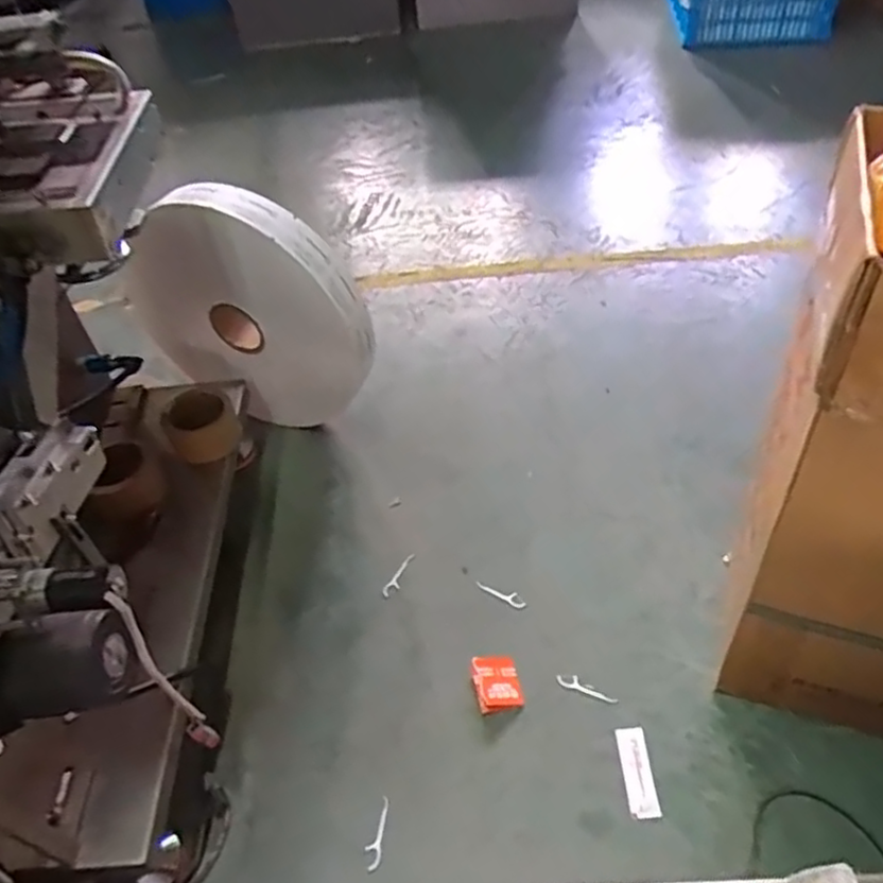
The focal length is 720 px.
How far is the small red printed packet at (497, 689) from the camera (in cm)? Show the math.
Edges: (489, 656), (503, 711)
Physical size ≈ 6.9 cm
Apparent size = √((503 - 489)² + (711 - 656)²) = 57 px
Depth = focal length × physical size / apparent size = 720 × 6.9 / 57 = 87.2 cm
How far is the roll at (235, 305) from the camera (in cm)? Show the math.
Edges: (138, 232), (368, 374)
Physical size ≈ 41.1 cm
Apparent size = √((368 - 138)² + (374 - 232)²) = 270 px
Depth = focal length × physical size / apparent size = 720 × 41.1 / 270 = 109.6 cm
